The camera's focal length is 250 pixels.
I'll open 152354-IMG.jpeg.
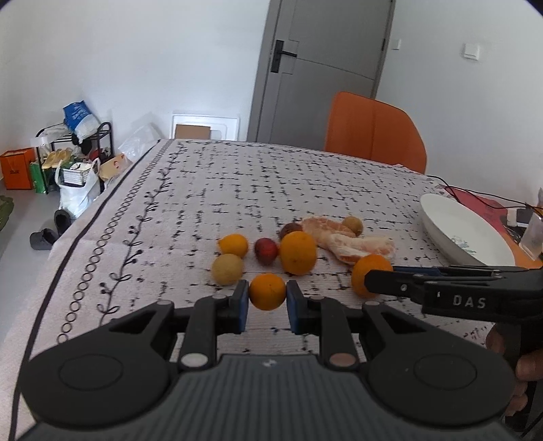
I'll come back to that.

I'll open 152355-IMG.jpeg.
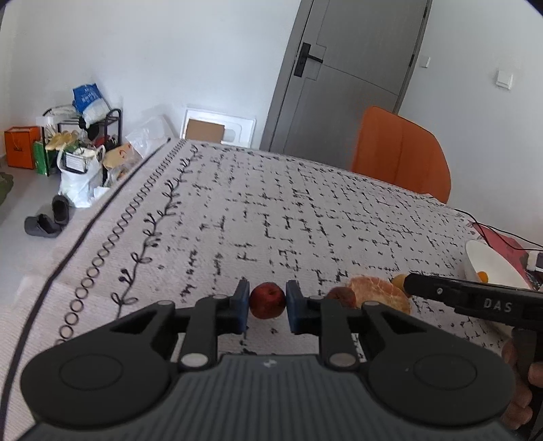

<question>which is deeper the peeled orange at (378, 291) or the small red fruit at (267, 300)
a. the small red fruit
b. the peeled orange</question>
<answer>b.</answer>
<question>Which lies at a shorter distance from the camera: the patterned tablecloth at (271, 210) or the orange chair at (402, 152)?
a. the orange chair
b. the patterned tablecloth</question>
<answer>b.</answer>
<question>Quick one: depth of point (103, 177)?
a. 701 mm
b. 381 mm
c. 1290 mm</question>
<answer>c.</answer>
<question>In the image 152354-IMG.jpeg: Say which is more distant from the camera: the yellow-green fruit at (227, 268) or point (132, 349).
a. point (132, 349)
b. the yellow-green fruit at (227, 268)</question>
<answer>b.</answer>
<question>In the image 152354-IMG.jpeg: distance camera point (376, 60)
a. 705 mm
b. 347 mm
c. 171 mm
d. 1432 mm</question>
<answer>d.</answer>
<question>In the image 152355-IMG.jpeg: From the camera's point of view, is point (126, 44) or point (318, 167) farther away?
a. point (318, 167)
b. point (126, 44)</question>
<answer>b.</answer>
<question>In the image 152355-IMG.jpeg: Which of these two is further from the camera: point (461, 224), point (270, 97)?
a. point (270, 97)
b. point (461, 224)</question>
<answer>a.</answer>
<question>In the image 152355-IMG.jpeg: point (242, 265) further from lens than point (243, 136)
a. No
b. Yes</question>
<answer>a.</answer>
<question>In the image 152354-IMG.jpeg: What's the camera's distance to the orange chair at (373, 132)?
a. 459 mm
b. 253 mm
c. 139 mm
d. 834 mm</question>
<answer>d.</answer>
